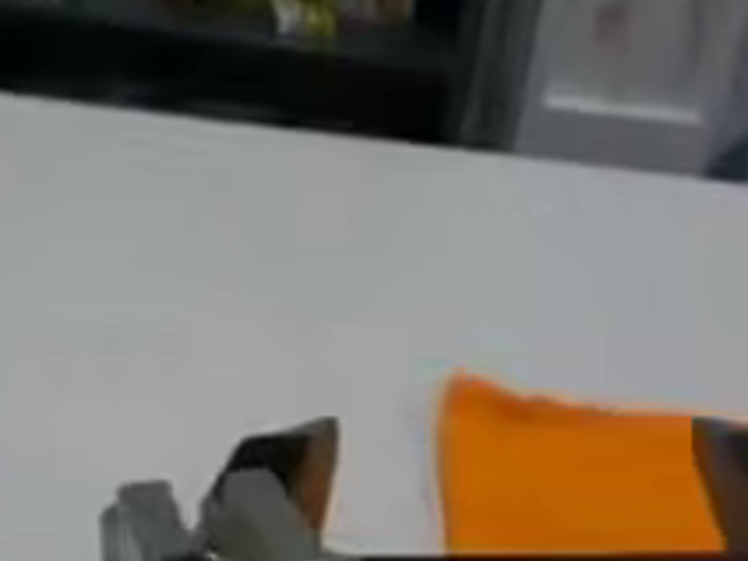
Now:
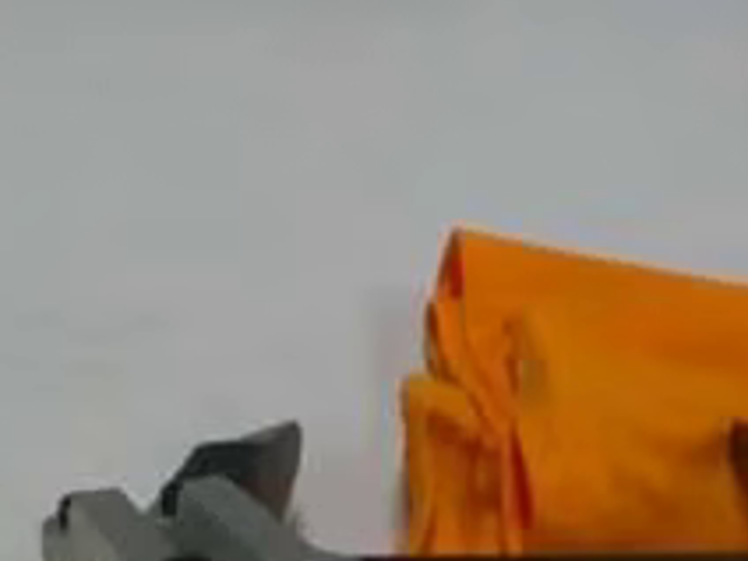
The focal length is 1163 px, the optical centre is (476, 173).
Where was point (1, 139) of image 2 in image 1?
[21, 549]
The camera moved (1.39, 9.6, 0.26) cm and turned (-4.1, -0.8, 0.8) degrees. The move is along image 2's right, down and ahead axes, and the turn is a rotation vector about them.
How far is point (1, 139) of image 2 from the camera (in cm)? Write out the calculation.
In image 1: (21, 549)
Lens distortion: small
Without the rotation = (21, 549) rotated by (4.1, 0.8, -0.8) degrees = (53, 463)
Parallax in y = 463 - 139 = 324 px
Pixels from centre = 463 - 173 = 290 px
Depth = (focal length × move down - pixels from centre × move ahead) / parallax = (1163 × 9.6 - 290 × 0.26) / 324 = (11164.8 - 75.4) / 324 = 11089.4 / 324 = 34.2 cm
